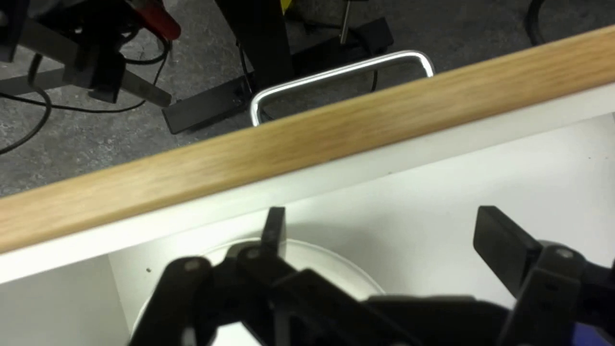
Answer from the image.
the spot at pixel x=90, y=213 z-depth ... 0.118m
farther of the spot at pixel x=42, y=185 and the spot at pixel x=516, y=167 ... the spot at pixel x=42, y=185
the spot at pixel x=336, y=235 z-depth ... 0.250m
